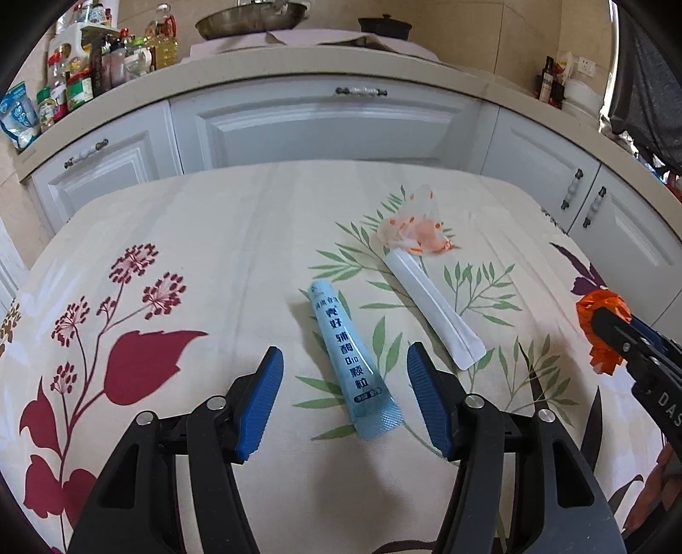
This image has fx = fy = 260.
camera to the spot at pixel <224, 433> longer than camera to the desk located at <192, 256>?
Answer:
no
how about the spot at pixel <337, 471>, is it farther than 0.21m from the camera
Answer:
no
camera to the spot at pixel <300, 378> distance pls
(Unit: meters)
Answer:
about 0.129m
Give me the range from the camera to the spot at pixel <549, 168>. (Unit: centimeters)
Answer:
about 46.4cm
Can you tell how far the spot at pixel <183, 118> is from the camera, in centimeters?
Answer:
about 35.1cm
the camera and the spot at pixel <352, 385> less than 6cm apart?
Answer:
no
